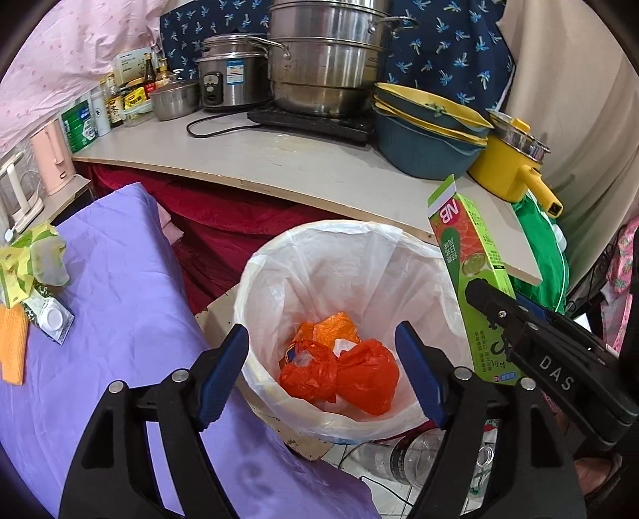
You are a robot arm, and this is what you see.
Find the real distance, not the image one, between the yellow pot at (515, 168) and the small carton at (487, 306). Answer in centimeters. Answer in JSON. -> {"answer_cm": 42.3}
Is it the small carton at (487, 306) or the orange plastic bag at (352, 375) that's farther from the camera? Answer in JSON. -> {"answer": "orange plastic bag"}
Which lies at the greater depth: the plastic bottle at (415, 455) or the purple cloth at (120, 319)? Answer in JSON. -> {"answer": "plastic bottle"}
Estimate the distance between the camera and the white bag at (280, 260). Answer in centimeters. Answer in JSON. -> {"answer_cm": 28.5}
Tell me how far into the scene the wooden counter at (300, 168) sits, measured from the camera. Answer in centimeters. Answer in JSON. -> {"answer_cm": 37.6}
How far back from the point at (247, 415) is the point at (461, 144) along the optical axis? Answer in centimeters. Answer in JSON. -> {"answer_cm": 13.6}
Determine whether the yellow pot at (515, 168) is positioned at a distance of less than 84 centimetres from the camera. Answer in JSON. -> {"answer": true}
